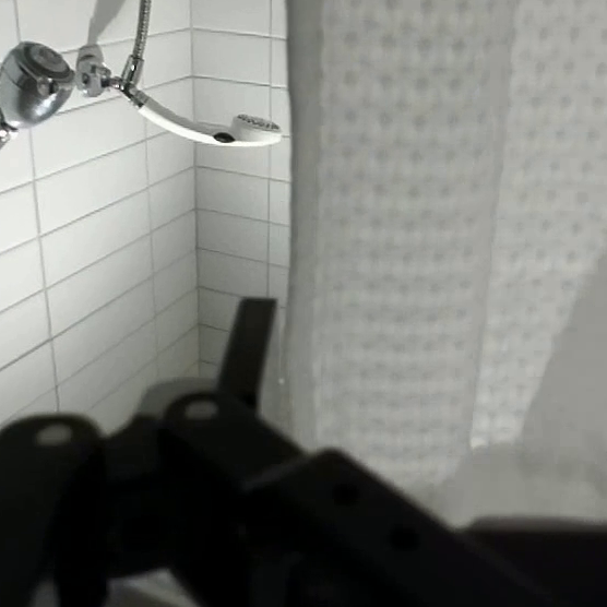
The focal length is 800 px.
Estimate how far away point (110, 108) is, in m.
1.109
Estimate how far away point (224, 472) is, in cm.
9.9
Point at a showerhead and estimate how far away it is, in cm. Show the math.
Pixel: (37, 74)
Endpoints: (5, 124), (54, 52)
Apparent size = √((54 - 5)² + (124 - 52)²) = 87 px
Real size ≈ 9.0 cm
Distance = focal length × real size / apparent size = 800 × 9.0 / 87 = 82.8 cm
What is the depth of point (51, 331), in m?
1.085
